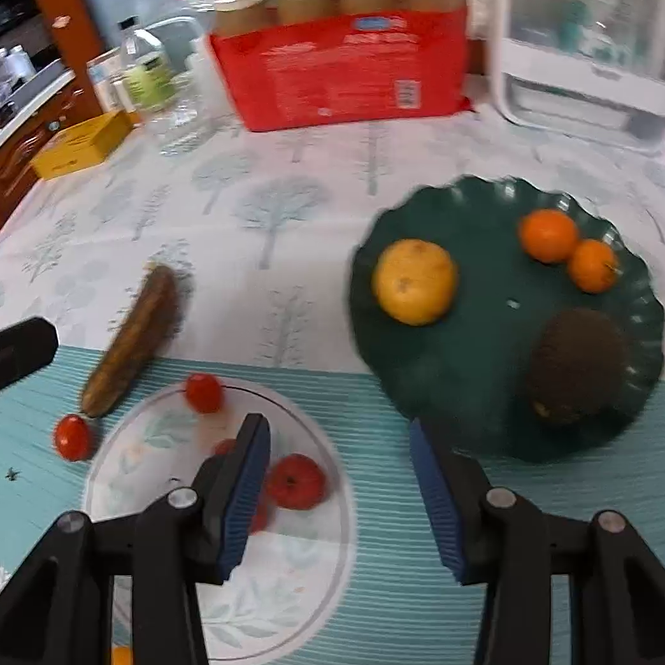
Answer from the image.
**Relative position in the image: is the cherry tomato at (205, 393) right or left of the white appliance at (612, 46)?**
left

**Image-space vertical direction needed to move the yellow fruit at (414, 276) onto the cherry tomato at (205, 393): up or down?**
down

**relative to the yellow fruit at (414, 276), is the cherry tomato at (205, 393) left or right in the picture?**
left

